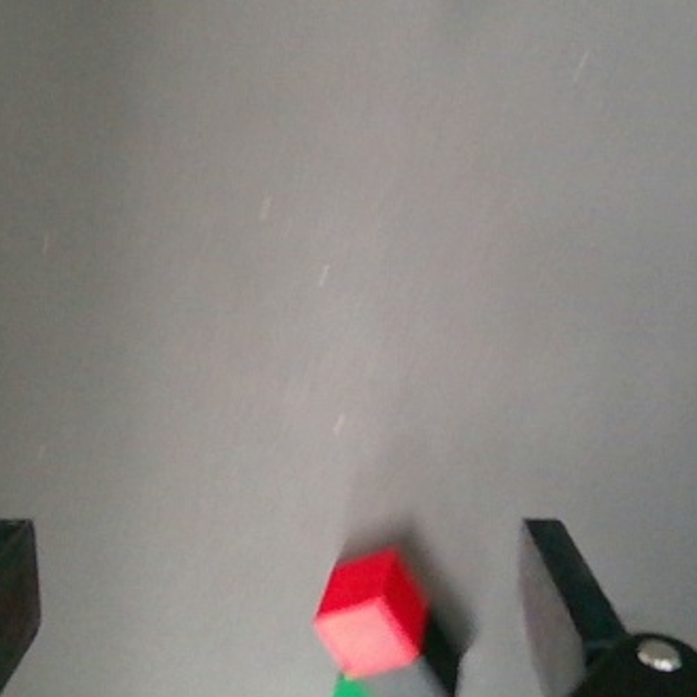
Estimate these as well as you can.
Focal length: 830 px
Prompt: From this photo, how wide is the red cube at (375, 608)? (in inches) Round it. Say it as you would aloud.
Response: two inches

